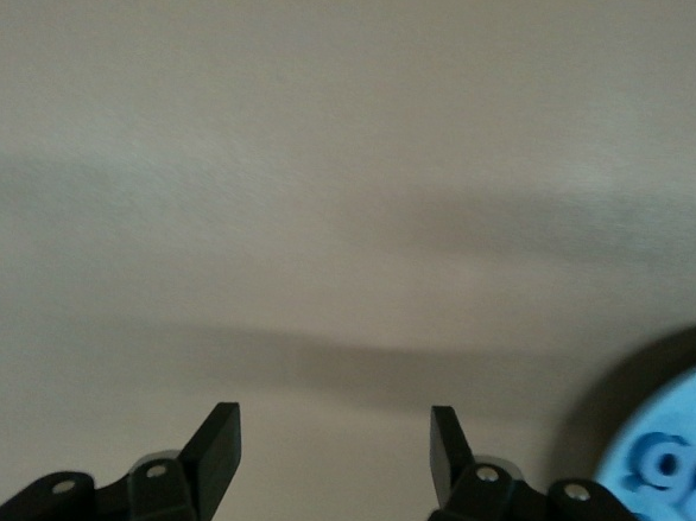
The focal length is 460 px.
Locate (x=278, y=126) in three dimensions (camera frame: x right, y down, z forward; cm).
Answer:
(-3.3, -6.3, 21.9)

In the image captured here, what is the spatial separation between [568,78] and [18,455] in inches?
13.37

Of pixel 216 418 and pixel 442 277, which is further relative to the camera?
pixel 442 277

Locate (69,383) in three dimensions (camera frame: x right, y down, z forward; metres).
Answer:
(-0.147, 0.065, 0.245)

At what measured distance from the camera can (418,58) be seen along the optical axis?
209 mm

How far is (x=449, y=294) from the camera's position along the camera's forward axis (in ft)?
0.729

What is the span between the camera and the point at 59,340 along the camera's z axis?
0.795 ft

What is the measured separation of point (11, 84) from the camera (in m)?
0.227

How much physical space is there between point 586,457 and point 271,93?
9.37 inches

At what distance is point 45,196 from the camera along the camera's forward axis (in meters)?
0.233

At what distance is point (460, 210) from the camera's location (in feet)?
0.711

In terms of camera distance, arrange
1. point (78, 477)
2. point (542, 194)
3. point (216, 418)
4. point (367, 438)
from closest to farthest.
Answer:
point (78, 477) < point (216, 418) < point (542, 194) < point (367, 438)

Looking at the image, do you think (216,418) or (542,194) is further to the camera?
(542,194)

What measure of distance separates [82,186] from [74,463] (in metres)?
0.148

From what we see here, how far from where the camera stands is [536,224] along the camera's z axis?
0.215 meters

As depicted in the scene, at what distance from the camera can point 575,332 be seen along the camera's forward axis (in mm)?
220

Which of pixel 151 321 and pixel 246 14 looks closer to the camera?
pixel 246 14

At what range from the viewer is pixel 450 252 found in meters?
0.220

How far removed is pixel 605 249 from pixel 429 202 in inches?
3.41

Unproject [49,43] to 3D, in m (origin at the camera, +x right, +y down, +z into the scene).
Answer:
(-0.142, -0.103, 0.222)

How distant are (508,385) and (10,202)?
266 mm

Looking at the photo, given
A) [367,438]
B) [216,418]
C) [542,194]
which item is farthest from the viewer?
[367,438]

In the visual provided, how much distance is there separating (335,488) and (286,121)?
18.8 centimetres
